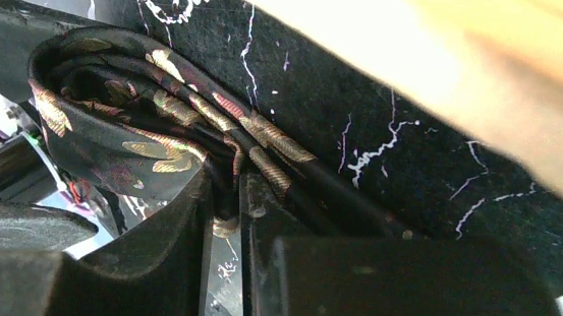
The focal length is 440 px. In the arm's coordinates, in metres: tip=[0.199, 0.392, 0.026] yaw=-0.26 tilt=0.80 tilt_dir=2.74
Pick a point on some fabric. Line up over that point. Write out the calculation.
Fabric: at (145, 124)
Going straight down, the gripper lands at: (225, 176)
Gap right in the image ≈ -0.031 m
Gap up in the image ≈ 0.010 m
Image right, in the arm's axes = (cos(yaw), sin(yaw)) = (cos(-0.26), sin(-0.26)) = (0.966, -0.257)
Image up, in the arm's axes = (-sin(yaw), cos(yaw)) = (0.257, 0.966)
Move = gap right × image right + gap up × image up = -0.031 × (0.966, -0.257) + 0.010 × (0.257, 0.966) = (-0.027, 0.018) m
Goal = tip + move = (0.199, 0.392) + (-0.027, 0.018) = (0.172, 0.410) m
Distance to move = √((-0.027)² + 0.018²) = 0.032 m
Lined up already (within 0.02 m)? 0.032 ≥ 0.02, so no
